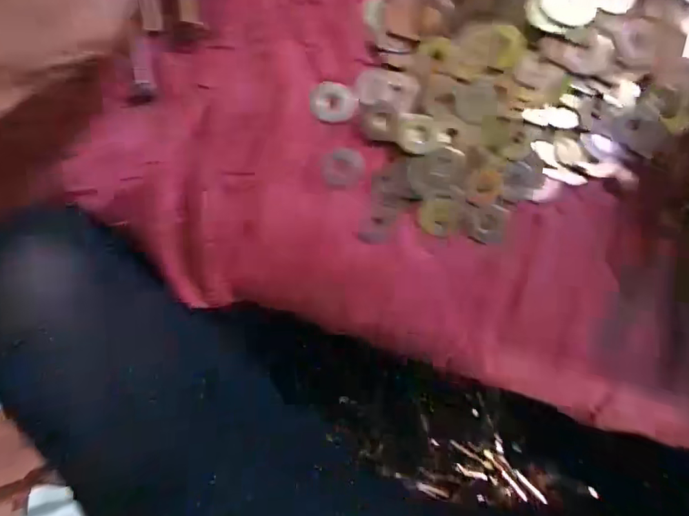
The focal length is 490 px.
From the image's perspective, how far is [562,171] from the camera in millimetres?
305

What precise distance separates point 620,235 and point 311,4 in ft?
0.800

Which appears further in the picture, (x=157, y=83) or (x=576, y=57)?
(x=157, y=83)

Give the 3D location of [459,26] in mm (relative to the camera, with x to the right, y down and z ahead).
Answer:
(69, -139, 295)

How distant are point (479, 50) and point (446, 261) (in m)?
0.129

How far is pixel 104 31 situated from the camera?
0.245 meters

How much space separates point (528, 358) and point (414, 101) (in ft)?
0.585

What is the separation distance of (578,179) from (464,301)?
0.103 m

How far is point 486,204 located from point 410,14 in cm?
12.6

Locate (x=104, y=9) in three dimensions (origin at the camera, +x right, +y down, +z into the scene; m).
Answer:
(-0.119, -0.123, 0.243)

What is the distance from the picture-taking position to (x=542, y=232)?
1.020 ft

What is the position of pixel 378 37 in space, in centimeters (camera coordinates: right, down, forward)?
(2.1, -13.7, 30.4)

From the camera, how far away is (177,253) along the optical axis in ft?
1.038

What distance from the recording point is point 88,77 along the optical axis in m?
0.300

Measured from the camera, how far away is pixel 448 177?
30.5cm

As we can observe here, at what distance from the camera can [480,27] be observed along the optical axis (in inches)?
11.46

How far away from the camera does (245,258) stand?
0.319 meters

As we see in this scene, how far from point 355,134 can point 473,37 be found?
0.090 meters

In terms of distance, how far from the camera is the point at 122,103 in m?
0.308
